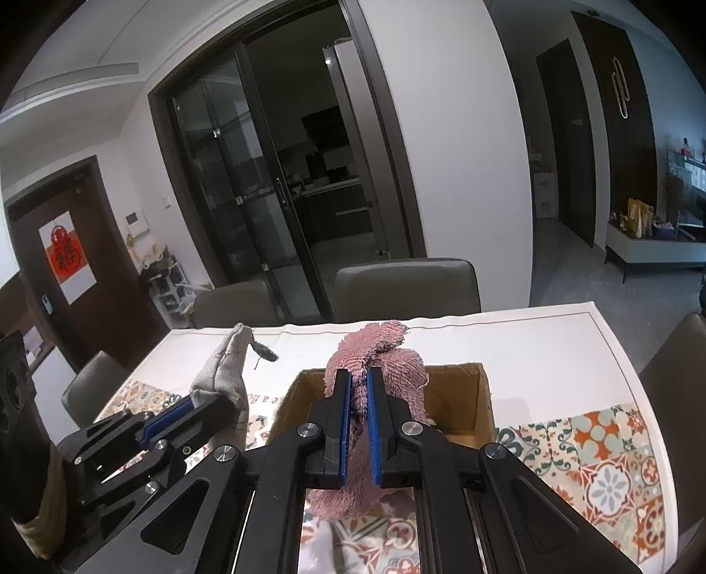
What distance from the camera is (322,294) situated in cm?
186.5

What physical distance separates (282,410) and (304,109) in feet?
12.147

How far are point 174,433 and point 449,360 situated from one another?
1.564ft

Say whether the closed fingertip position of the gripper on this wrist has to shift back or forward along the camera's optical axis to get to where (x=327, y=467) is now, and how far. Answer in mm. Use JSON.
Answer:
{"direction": "back", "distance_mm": 61}

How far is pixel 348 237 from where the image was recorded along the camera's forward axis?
3.515m

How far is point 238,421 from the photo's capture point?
0.135 m

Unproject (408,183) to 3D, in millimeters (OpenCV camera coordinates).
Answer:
(250, -583, 1212)

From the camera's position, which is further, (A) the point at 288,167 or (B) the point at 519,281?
(A) the point at 288,167

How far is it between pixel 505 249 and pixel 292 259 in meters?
1.327

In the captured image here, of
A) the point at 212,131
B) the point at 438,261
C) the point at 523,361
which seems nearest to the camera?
the point at 523,361

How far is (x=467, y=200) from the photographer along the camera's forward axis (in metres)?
1.176

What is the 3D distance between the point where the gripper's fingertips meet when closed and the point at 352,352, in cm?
2.0

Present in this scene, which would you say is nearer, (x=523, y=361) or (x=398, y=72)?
(x=523, y=361)

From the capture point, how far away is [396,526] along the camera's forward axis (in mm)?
264

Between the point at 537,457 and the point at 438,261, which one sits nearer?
the point at 537,457

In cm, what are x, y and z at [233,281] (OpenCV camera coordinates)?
(-99.0, -18.6, 201.1)

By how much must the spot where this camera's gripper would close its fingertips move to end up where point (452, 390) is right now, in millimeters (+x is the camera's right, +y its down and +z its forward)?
(116, 69, 179)

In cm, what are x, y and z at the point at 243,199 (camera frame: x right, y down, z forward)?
(-74.4, -68.6, 157.6)

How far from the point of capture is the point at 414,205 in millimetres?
1268

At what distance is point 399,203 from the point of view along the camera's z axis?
1.374 meters

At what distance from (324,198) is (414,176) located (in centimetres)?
237.2

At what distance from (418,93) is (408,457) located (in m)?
1.344

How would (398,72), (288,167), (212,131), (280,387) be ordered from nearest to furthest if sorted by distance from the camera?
1. (280,387)
2. (398,72)
3. (212,131)
4. (288,167)

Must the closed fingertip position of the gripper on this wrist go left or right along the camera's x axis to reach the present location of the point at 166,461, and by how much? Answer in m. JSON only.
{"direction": "left", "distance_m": 0.088}

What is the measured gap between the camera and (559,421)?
30.6cm

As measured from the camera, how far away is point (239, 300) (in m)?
0.823

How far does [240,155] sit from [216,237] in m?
0.657
